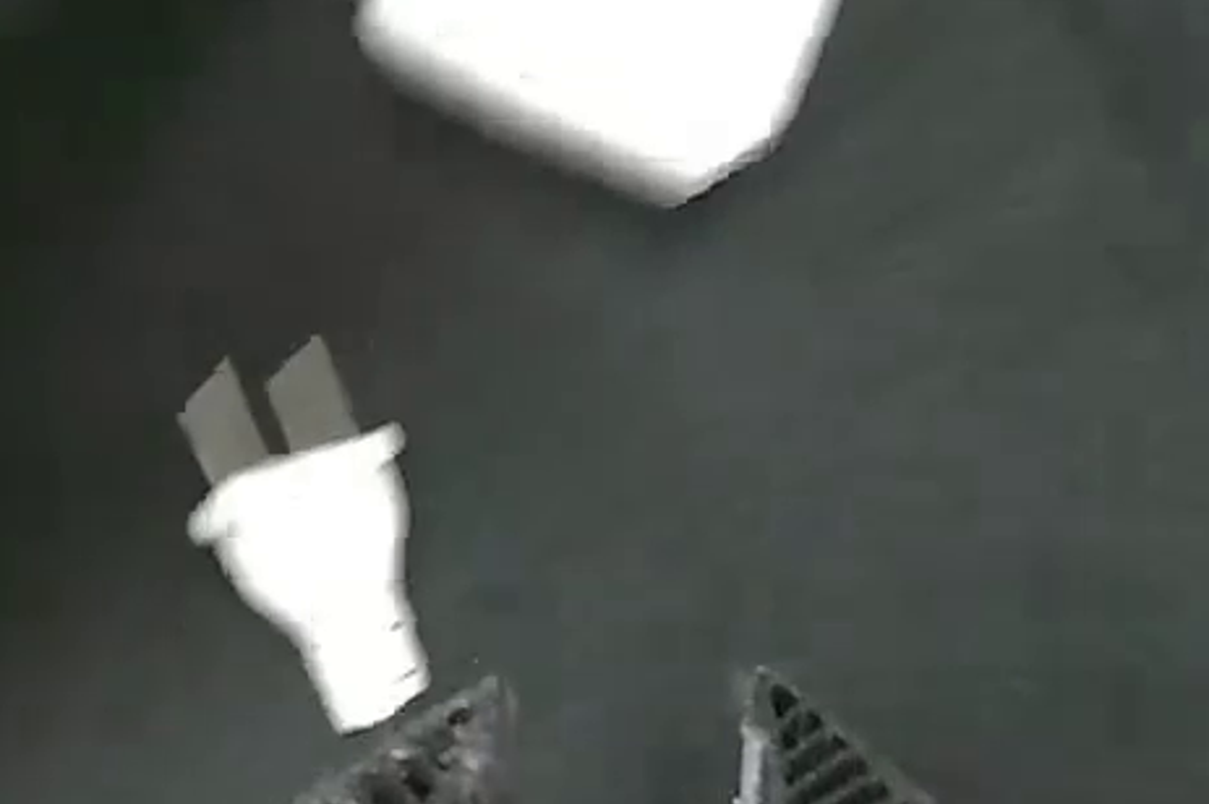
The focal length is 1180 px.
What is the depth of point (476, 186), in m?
0.173
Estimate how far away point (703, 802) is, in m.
0.184
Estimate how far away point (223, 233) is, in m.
0.170
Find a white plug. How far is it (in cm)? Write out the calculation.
Location: (304, 528)
Opposite edges: (288, 454), (366, 728)
Size in pixels = √((366 - 288)² + (728 - 454)²) = 285 px
Real size ≈ 4.2 cm
Depth = focal length · real size / size in pixels = 1180 · 4.2 / 285 = 17.4 cm
